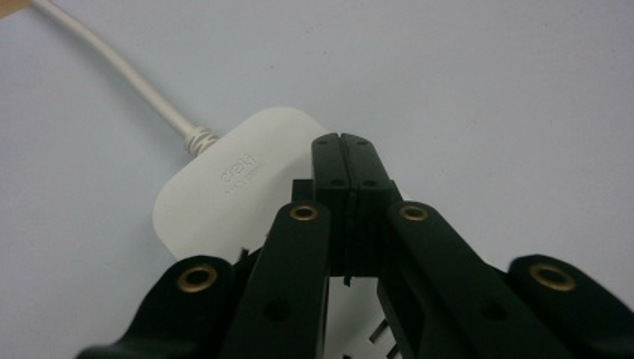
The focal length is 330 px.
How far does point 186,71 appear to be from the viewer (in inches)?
6.94

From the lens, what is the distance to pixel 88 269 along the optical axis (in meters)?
0.129

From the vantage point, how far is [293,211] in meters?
0.080

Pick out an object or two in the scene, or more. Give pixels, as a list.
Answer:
- cord (118, 65)

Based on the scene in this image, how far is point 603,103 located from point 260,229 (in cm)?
18.9

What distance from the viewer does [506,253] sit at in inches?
5.33

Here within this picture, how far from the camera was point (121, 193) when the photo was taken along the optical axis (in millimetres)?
143

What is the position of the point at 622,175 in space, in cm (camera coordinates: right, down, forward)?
(14.4, -0.2, 15.1)

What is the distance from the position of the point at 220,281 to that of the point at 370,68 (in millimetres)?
150

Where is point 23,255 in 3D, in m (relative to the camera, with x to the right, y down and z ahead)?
(-0.120, 0.031, 0.131)

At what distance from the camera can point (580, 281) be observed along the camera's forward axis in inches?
2.40

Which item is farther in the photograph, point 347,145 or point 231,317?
point 347,145

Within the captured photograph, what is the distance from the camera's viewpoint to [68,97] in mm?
165

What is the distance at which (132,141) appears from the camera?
155mm

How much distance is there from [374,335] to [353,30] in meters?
0.168

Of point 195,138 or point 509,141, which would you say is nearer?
point 195,138

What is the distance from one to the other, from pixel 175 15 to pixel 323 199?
0.174m

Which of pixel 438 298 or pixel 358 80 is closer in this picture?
pixel 438 298
